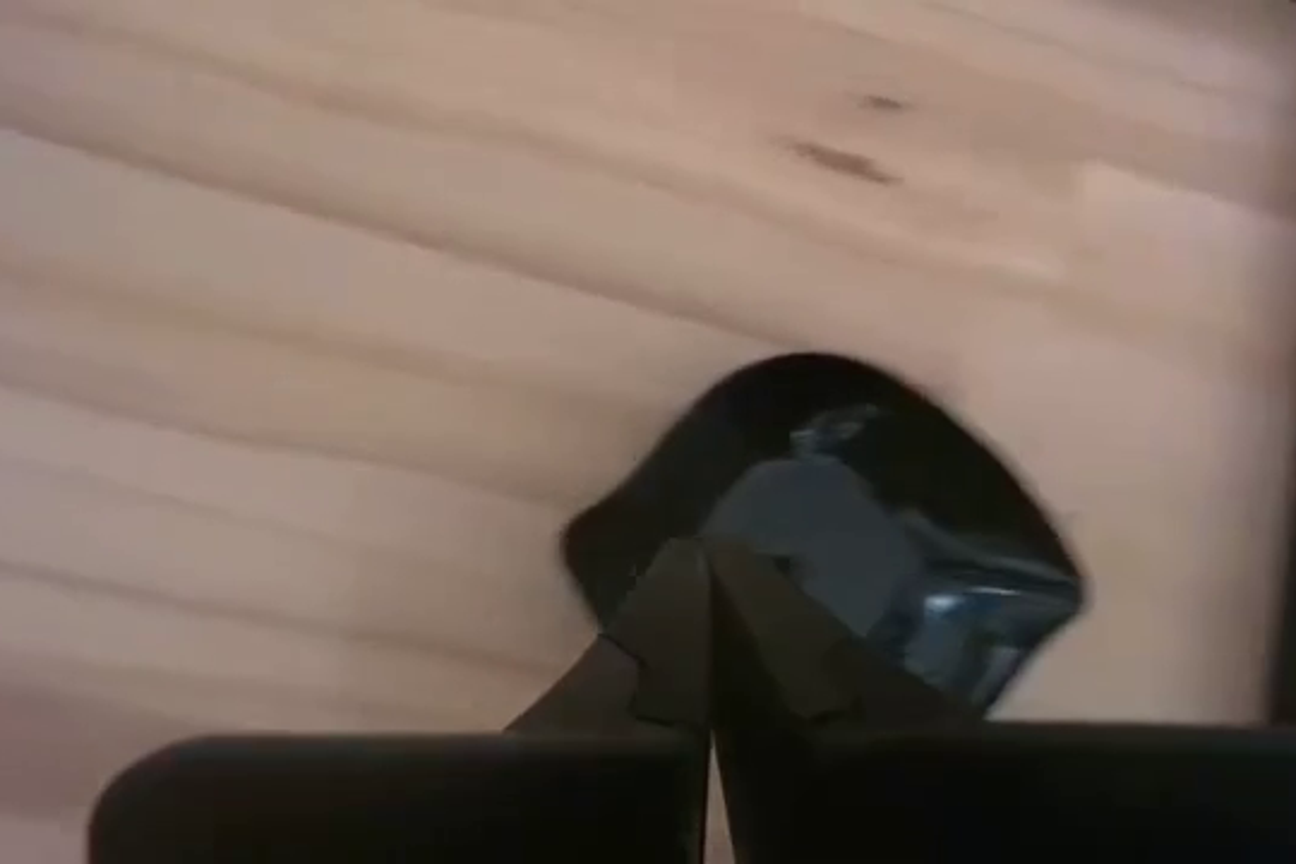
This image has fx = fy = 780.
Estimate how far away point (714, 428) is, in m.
0.169
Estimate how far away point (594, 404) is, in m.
0.186
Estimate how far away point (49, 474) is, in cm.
17.3
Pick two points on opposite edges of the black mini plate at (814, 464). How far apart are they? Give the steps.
True span ≈ 10.7 cm
Edge pixels: (634, 470), (1077, 569)
Apparent span = sqrt((1077 - 634)^2 + (569 - 470)^2) = 454 px
